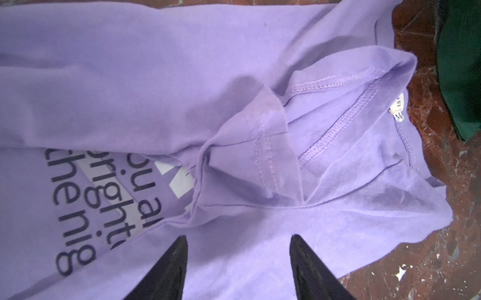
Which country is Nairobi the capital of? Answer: Kenya
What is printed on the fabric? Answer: It has dark printed words, partly hidden by folds, including "the" and what looks like "bright".
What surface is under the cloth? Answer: It is a reddish-brown surface with a mottled, speckled look.
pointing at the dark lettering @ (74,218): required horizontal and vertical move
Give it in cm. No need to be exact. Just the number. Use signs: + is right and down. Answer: -10, -1
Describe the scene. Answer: A crumpled lavender garment with printed text lies spread over a reddish-brown surface. Two dark gripper fingers reach in from the bottom edge, and something dark green sits in the upper right corner.
